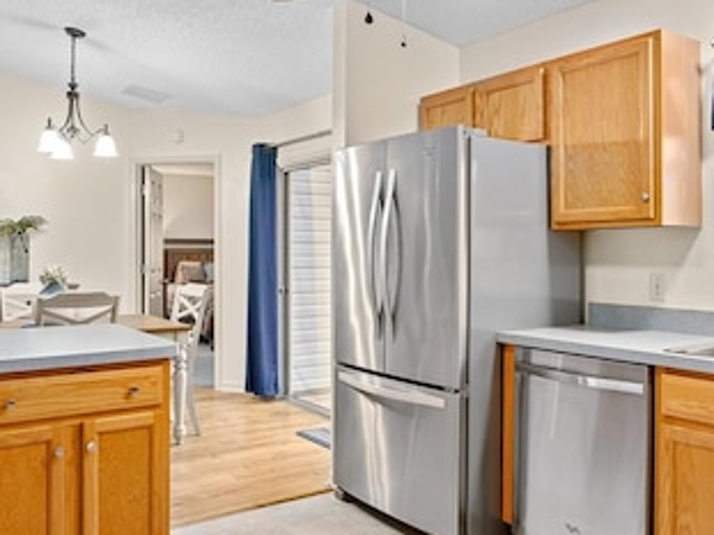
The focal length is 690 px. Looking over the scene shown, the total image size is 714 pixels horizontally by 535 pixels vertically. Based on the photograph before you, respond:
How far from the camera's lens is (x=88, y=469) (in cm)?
230

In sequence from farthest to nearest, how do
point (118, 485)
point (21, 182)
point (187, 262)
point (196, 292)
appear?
point (187, 262) → point (196, 292) → point (21, 182) → point (118, 485)

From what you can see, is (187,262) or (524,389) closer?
(524,389)

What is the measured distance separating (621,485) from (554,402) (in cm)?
38

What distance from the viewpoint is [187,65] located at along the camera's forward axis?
188 inches

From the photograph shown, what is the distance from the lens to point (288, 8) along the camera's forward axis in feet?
12.2

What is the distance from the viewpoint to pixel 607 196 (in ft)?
9.37

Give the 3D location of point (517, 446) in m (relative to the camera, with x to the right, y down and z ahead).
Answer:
(0.66, 0.73, 2.83)

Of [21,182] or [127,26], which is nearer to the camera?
[127,26]

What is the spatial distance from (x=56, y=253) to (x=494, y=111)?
4066 mm

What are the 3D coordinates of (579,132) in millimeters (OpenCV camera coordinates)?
(954, -580, 2960)

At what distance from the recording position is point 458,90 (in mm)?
3565

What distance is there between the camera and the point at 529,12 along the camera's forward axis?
346 centimetres

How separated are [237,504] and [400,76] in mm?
2424

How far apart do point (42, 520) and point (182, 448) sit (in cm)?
212

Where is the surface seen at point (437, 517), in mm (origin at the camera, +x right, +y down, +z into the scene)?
(336, 1049, 2885)

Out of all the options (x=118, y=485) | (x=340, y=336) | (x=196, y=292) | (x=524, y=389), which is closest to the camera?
(x=118, y=485)

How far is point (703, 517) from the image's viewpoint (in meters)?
2.22

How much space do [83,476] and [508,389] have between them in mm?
1668

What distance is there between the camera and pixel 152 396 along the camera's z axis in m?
2.45

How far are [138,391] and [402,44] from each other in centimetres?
243

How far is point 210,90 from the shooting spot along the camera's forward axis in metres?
5.38
